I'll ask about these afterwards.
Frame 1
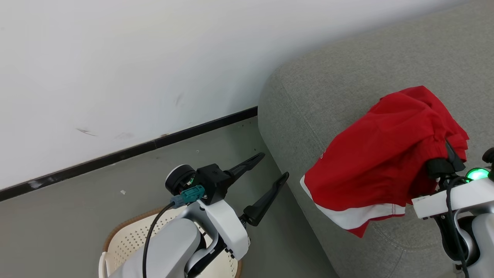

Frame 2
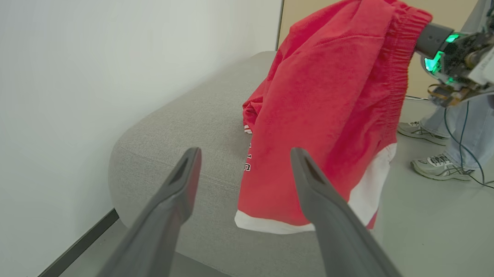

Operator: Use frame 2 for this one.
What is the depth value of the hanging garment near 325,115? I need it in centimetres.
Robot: Roughly 19.0 cm.
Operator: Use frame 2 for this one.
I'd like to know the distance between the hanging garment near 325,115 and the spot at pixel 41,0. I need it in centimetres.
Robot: Around 45.4 cm, point to point.
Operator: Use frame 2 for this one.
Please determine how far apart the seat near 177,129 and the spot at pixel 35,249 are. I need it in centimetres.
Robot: Around 38.0 cm.
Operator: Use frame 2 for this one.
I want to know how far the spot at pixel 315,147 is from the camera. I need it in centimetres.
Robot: It's roughly 19.7 cm from the lens.
